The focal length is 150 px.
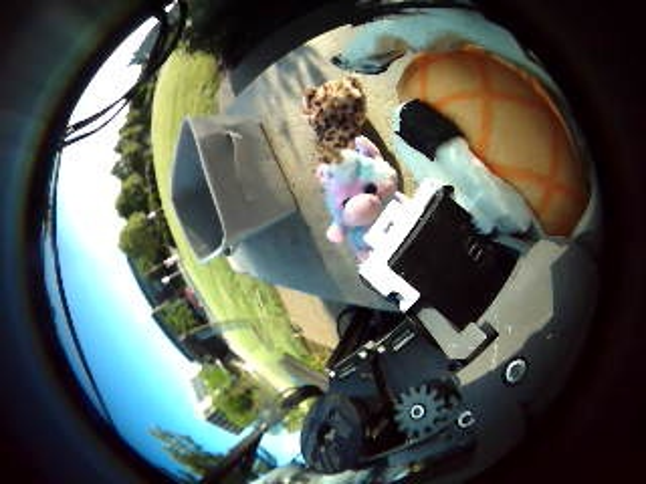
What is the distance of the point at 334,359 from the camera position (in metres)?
0.314

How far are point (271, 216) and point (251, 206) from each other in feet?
0.137

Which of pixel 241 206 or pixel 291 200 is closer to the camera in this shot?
pixel 241 206

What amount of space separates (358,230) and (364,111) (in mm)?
154

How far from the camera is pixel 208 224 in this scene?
0.431 meters

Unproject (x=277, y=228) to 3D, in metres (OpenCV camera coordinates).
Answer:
(-0.113, -0.023, 0.378)

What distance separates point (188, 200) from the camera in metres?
0.385

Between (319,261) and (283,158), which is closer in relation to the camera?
(283,158)

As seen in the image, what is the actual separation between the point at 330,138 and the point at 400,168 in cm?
10.7

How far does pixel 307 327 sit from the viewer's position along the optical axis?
1733mm

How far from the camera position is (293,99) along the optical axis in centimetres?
21.7

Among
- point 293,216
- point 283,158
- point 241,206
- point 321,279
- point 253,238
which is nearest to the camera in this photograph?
point 241,206

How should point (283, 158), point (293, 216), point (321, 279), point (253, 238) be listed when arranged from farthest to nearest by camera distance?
point (253, 238)
point (321, 279)
point (293, 216)
point (283, 158)

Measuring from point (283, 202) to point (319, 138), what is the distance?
139 mm

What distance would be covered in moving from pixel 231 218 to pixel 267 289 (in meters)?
1.800

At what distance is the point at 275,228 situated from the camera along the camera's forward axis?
382mm

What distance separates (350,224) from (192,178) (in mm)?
459

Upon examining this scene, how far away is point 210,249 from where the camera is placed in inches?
16.67

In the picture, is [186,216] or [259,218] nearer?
[259,218]

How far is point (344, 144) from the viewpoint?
162 mm

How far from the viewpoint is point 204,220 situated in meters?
0.423

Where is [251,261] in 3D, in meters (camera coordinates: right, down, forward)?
(-0.266, 0.087, 0.540)

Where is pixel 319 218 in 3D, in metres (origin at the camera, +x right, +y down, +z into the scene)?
(-0.004, -0.038, 0.299)
